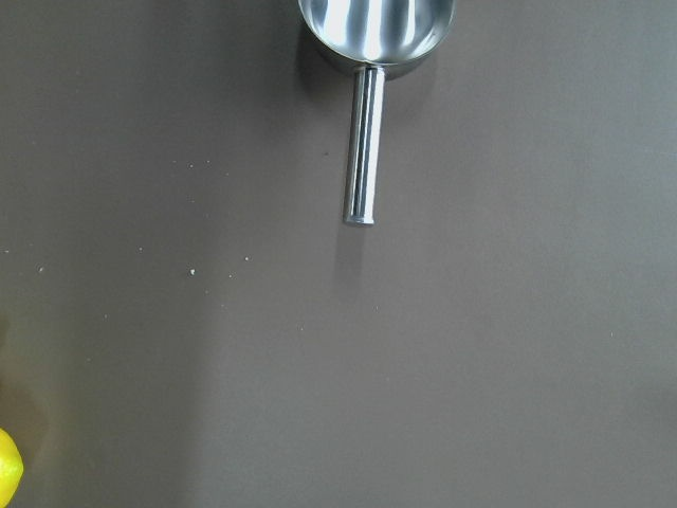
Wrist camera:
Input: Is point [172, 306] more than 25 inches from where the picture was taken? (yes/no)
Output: No.
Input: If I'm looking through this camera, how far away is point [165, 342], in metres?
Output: Maybe 0.33 metres.
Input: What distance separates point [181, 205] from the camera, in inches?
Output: Approximately 13 inches.
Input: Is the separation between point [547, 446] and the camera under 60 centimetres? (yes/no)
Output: Yes.
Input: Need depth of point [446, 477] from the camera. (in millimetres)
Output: That's 351 millimetres.
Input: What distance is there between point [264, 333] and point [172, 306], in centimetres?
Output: About 6 centimetres.
